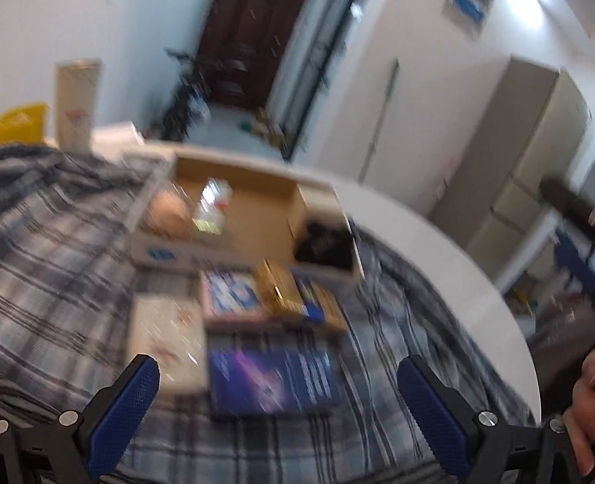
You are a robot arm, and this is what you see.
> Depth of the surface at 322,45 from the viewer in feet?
The camera is 7.5 feet from the surface at 322,45.
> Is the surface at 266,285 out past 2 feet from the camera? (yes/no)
no
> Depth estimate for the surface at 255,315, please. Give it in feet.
0.7 feet, roughly.
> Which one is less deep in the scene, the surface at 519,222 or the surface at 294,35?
It looks like the surface at 519,222 is nearer.
